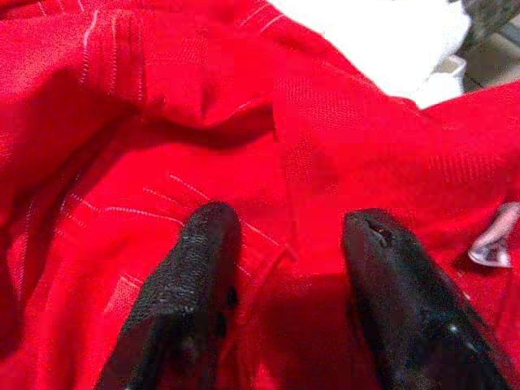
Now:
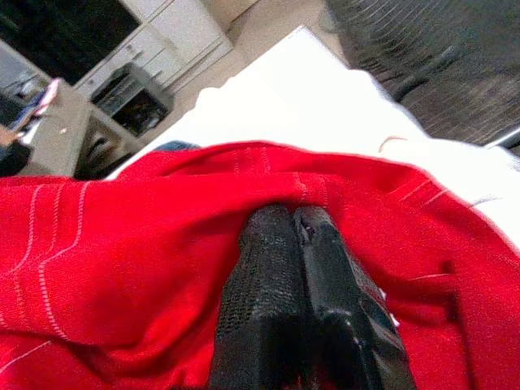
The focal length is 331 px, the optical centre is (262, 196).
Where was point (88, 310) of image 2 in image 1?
out of view
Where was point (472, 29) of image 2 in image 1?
out of view
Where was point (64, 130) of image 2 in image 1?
out of view
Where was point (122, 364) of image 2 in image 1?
out of view
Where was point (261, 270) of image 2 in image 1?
on the gripper
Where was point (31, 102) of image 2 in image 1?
out of view
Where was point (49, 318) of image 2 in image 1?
out of view
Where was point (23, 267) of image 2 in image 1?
out of view
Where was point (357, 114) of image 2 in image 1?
out of view
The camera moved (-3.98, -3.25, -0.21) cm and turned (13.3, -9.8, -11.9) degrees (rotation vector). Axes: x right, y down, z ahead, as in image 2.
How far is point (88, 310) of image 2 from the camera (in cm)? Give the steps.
Match in image 1: out of view, so can't triangulate
Estimated depth ≈ 8.8 cm
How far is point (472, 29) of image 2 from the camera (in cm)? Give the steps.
Match in image 1: out of view, so can't triangulate
Estimated depth ≈ 42.0 cm
